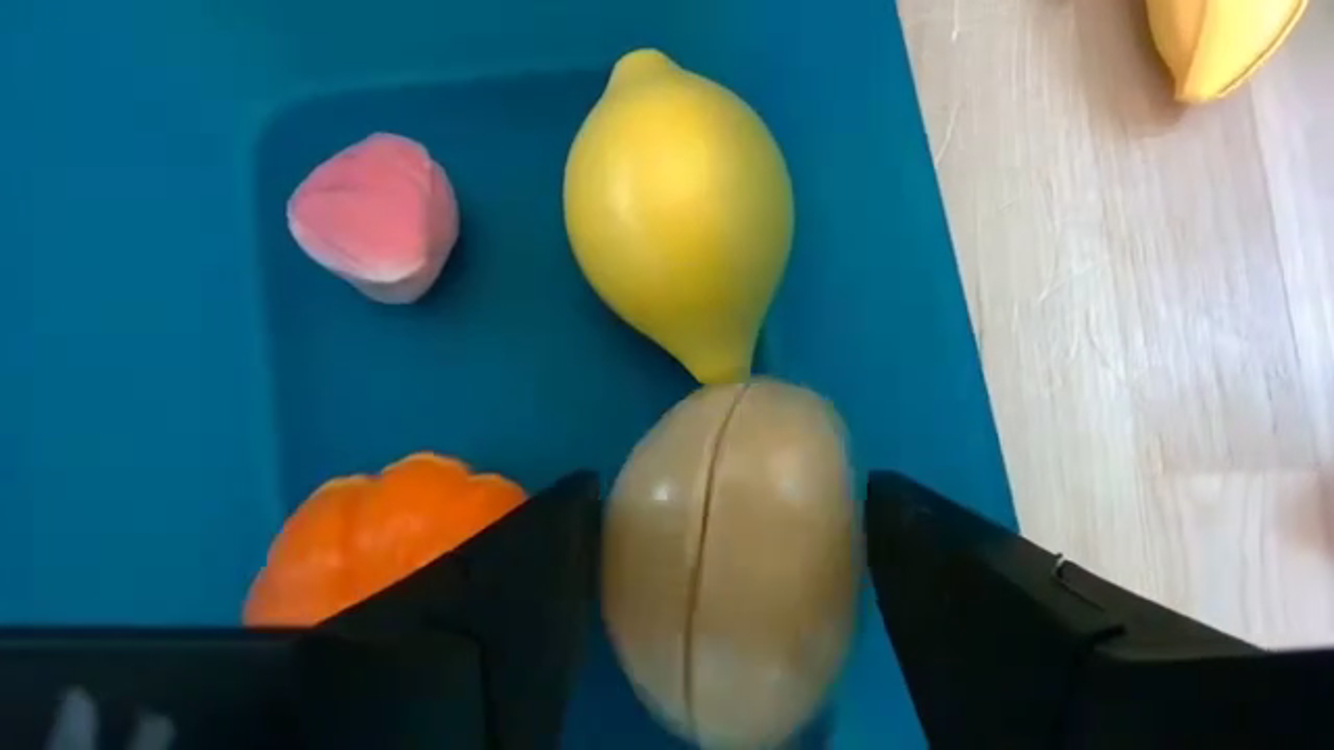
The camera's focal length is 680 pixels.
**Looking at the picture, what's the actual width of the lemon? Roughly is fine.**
Around 5 cm.

